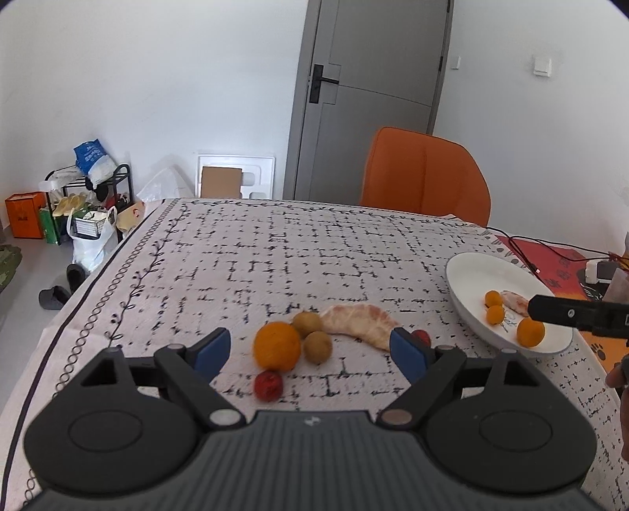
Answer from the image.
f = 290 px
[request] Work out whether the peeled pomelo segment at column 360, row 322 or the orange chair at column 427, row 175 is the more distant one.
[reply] orange chair
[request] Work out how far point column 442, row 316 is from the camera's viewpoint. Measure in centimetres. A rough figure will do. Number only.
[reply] 31
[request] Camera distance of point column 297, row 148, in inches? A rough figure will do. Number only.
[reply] 61
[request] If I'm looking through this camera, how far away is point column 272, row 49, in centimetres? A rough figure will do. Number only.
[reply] 125
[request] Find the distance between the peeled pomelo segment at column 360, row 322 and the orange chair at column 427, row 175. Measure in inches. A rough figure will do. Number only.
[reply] 28
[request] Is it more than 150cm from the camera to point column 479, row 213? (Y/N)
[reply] N
